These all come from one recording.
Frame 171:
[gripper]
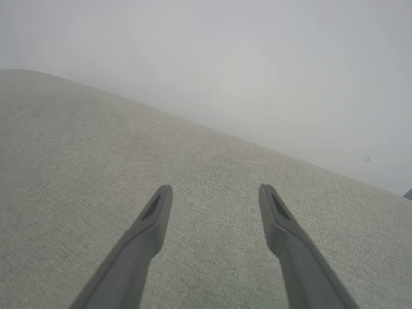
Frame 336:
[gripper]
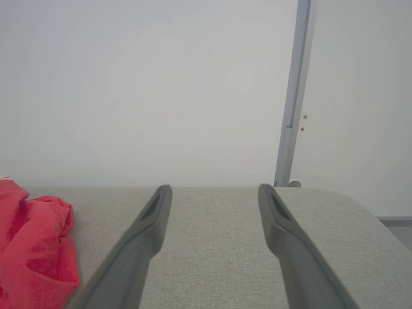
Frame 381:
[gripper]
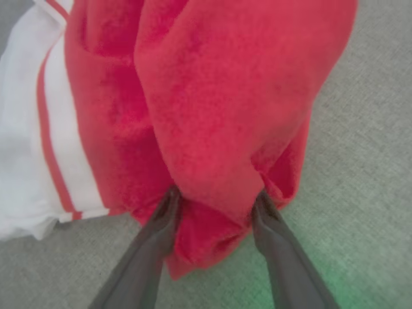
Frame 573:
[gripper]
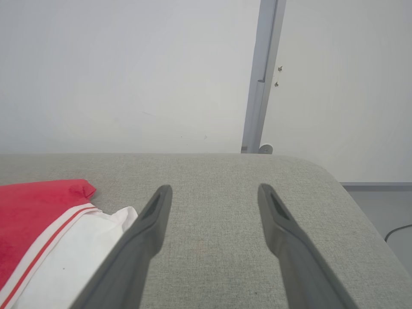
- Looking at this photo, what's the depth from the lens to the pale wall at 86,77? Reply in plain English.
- The distance from the camera to the pale wall at 86,77 is 46.5 centimeters.
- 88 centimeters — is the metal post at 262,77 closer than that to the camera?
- Yes
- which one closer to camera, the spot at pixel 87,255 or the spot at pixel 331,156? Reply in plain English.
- Weighing the spot at pixel 87,255 against the spot at pixel 331,156 for camera distance, the nearer is the spot at pixel 87,255.
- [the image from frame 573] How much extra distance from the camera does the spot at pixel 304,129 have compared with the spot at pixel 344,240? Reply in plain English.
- Subtracting the depth of the spot at pixel 344,240 from that of the spot at pixel 304,129 gives 39.0 centimeters.
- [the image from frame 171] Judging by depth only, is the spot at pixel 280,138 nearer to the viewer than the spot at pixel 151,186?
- No
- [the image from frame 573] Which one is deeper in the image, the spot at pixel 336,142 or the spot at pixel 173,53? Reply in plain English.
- Seen from the camera, of the spot at pixel 173,53 and the spot at pixel 336,142 the further one is the spot at pixel 336,142.
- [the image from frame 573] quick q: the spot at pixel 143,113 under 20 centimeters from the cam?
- No
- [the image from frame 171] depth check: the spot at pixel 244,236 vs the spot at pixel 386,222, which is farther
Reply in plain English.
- Of the spot at pixel 244,236 and the spot at pixel 386,222, the more distant from the viewpoint is the spot at pixel 386,222.
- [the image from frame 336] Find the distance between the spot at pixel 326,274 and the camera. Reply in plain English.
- Looking through the camera, the spot at pixel 326,274 is about 6.1 centimeters away.
